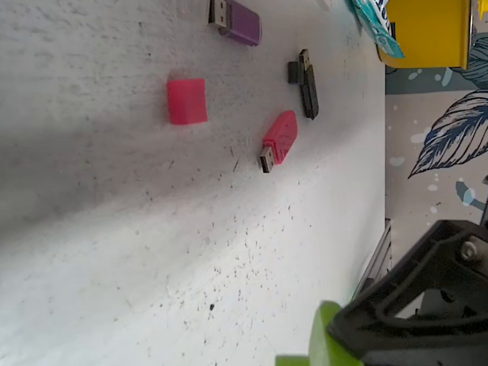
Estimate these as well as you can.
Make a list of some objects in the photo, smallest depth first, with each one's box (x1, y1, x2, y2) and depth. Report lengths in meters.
1. pink cube: [168, 79, 208, 125], 0.177 m
2. pink usb flash drive: [259, 110, 297, 172], 0.265 m

